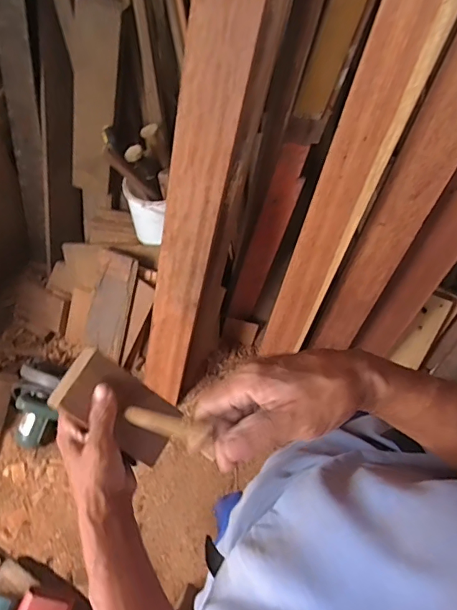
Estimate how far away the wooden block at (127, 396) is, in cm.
47.6
